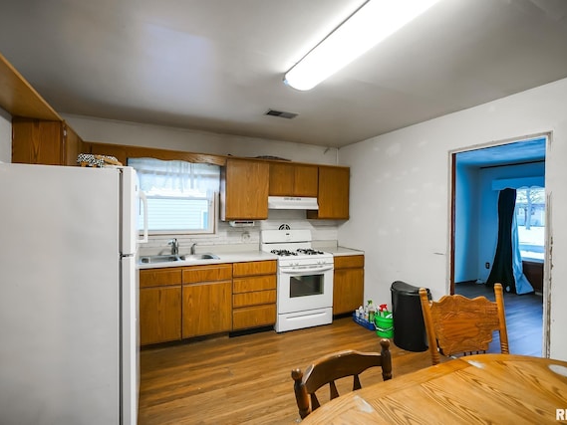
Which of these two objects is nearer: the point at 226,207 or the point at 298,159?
the point at 226,207

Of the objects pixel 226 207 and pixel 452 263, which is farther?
pixel 226 207

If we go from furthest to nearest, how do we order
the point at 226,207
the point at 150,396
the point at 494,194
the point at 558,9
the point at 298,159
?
the point at 494,194 > the point at 298,159 > the point at 226,207 > the point at 150,396 > the point at 558,9

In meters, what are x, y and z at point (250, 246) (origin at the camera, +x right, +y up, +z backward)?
(-0.46, -0.48, -4.01)

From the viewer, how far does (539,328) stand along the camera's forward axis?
11.5 feet

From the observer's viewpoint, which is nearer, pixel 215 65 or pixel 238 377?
pixel 215 65

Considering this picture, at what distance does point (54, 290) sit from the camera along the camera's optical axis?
1469 millimetres

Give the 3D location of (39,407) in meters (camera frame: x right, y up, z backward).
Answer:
(-1.23, -0.99, -1.45)

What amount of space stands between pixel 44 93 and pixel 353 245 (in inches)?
154

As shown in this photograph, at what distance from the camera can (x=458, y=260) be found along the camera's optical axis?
550 centimetres

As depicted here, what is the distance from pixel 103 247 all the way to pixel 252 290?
206cm

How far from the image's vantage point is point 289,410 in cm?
207

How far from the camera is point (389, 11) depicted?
4.35 feet

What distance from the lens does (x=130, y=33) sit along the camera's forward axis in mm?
1655

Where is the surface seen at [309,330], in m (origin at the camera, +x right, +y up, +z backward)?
(0.32, -1.46, -3.51)

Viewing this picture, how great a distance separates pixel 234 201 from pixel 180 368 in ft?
6.14

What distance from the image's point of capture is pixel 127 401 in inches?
62.9

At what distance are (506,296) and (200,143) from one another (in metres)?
5.72

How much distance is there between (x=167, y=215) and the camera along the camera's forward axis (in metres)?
3.56

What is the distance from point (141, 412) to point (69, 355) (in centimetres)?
88

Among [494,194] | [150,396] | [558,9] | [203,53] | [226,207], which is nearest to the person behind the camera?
[558,9]

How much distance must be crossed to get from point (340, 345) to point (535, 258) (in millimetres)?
4443

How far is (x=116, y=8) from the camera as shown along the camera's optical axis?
1447 millimetres
